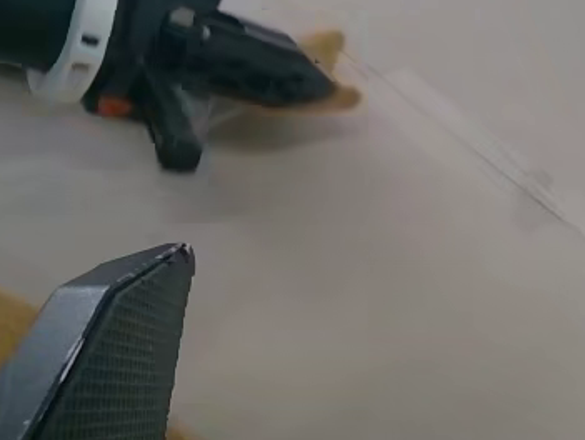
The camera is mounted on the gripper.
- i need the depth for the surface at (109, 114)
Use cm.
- 29.2 cm.
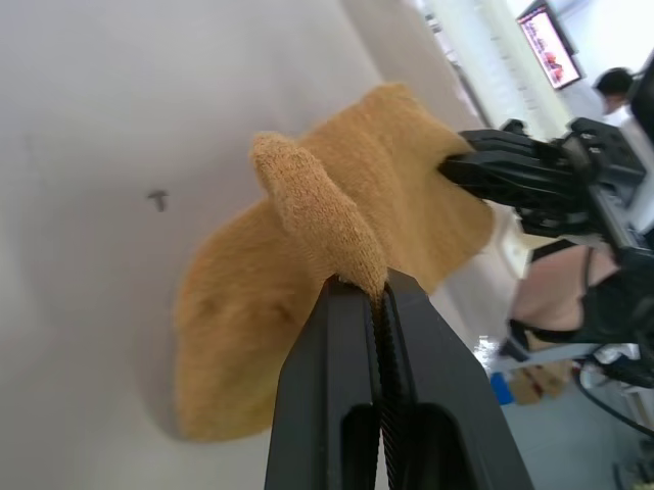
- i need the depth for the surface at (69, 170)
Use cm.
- 11.8 cm.
